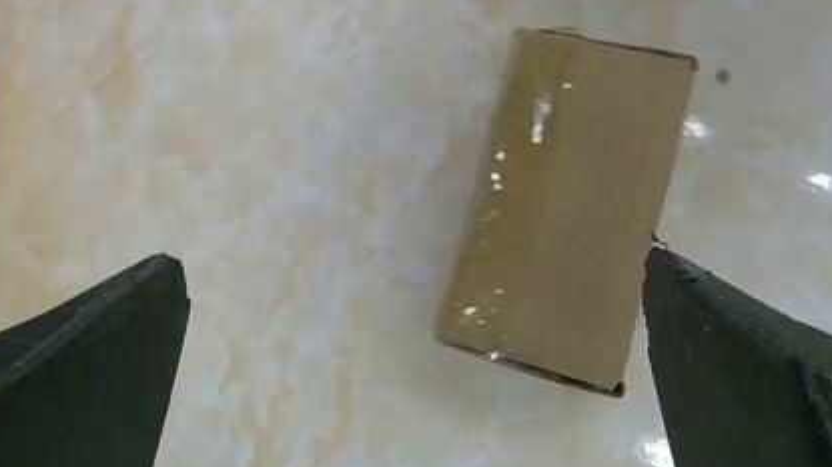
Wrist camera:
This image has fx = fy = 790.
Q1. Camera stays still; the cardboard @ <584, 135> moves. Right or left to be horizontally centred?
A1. left

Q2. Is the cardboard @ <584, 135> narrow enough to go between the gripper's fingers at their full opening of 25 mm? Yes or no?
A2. no

